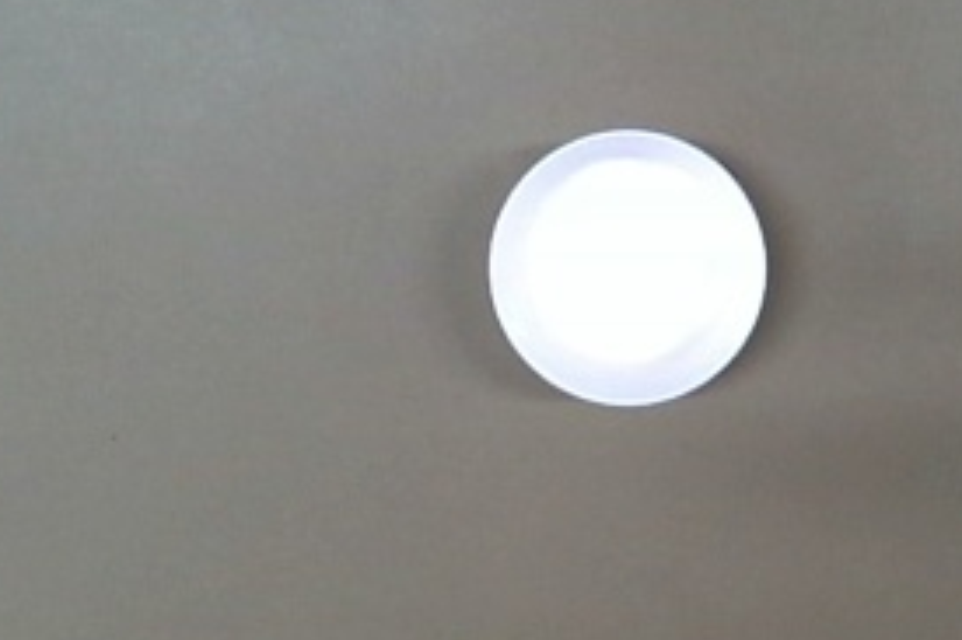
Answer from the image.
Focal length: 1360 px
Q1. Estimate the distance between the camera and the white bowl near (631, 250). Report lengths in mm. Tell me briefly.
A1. Depth: 616 mm.

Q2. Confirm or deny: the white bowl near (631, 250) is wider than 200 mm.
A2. No.

